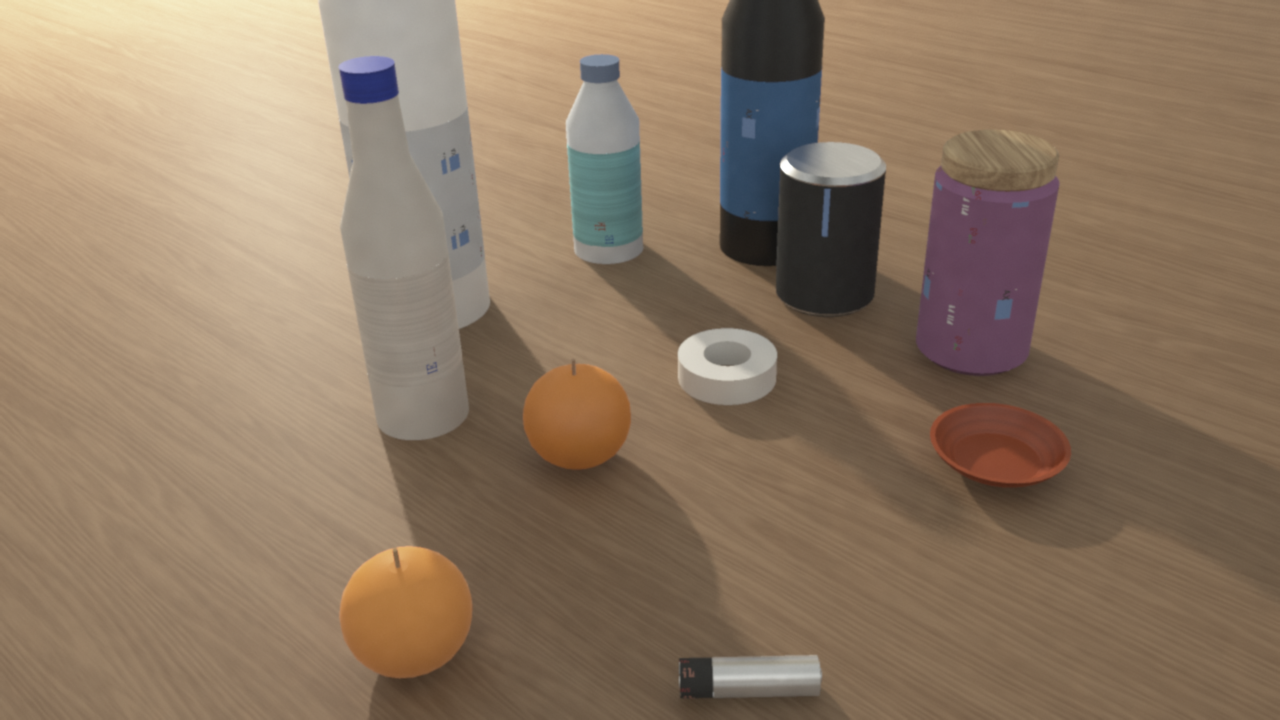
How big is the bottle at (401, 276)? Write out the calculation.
Real size ~ 23.5 cm
Opposite edges: (361, 57), (431, 437)
Apparent size = sqrt((431 - 361)**2 + (437 - 57)**2) = 386 px
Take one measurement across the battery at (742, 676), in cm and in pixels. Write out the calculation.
Real size ~ 6.5 cm
Opposite edges: (679, 678), (821, 675)
Apparent size = sqrt((821 - 679)**2 + (678 - 675)**2) = 142 px
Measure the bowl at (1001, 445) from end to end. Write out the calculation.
Real size ~ 8.0 cm
Opposite edges: (930, 431), (1069, 459)
Apparent size = sqrt((1069 - 930)**2 + (459 - 431)**2) = 142 px
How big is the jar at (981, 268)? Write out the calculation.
Real size ~ 15.9 cm
Opposite edges: (964, 374), (1005, 130)
Apparent size = sqrt((1005 - 964)**2 + (374 - 130)**2) = 247 px
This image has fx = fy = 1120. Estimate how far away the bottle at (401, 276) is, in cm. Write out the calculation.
Distance from the camera = focal length * real size / apparent size = 1120 * 23.5 / 386 = 68.2 cm
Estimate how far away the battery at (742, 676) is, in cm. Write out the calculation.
Distance from the camera = focal length * real size / apparent size = 1120 * 6.5 / 142 = 51.3 cm
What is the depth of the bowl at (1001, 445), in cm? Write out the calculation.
Distance from the camera = focal length * real size / apparent size = 1120 * 8.0 / 142 = 63.1 cm
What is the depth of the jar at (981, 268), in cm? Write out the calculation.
Distance from the camera = focal length * real size / apparent size = 1120 * 15.9 / 247 = 72.1 cm
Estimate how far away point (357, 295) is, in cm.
66.4
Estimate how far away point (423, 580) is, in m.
0.52
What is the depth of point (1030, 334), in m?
0.74
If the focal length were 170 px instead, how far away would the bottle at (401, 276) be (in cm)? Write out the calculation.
Distance from the camera = focal length * real size / apparent size = 170 * 23.5 / 386 = 10.3 cm
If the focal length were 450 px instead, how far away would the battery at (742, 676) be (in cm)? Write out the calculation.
Distance from the camera = focal length * real size / apparent size = 450 * 6.5 / 142 = 20.6 cm
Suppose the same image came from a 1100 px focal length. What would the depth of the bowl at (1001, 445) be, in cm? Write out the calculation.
Distance from the camera = focal length * real size / apparent size = 1100 * 8.0 / 142 = 62.0 cm
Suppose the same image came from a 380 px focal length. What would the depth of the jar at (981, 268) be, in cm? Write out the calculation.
Distance from the camera = focal length * real size / apparent size = 380 * 15.9 / 247 = 24.5 cm
